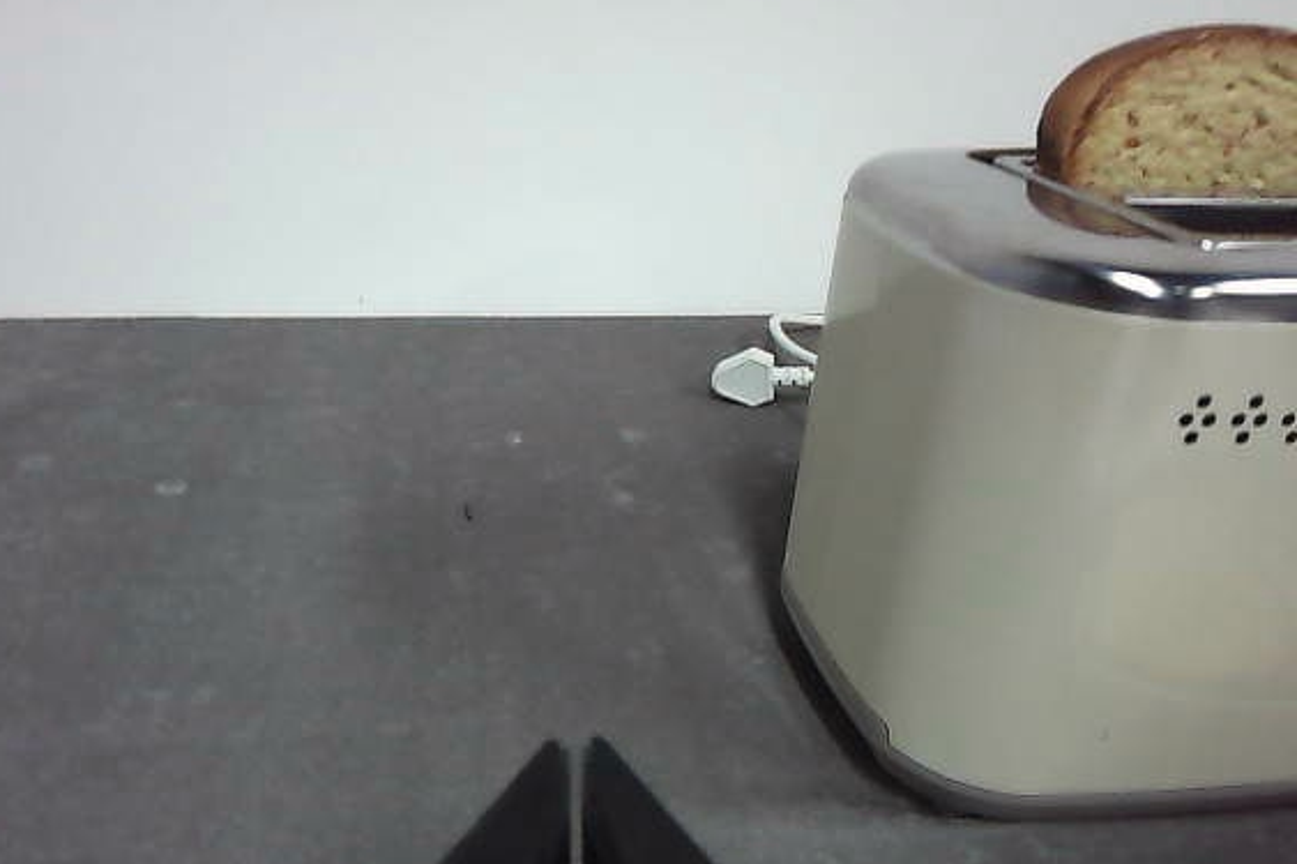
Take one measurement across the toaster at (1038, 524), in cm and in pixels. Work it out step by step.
Actual size: about 18.6 cm
Opposite edges: (1038, 185), (1038, 809)
Size in the image = 809 - 185 = 624 px
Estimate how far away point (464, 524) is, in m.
0.50
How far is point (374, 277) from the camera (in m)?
0.73
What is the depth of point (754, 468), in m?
0.56
